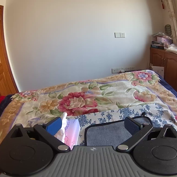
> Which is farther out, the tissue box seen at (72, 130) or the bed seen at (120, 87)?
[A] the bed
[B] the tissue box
[A] the bed
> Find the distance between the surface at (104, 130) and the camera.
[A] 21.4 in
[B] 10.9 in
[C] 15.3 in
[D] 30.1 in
[C] 15.3 in
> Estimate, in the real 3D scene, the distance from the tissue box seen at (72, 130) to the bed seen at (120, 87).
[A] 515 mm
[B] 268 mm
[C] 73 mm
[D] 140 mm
[A] 515 mm
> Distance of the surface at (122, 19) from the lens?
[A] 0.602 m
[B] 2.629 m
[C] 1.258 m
[C] 1.258 m
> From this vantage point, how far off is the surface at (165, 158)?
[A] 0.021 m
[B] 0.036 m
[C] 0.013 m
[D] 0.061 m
[B] 0.036 m
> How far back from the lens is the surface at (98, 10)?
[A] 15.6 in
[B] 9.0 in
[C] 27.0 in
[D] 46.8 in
[D] 46.8 in
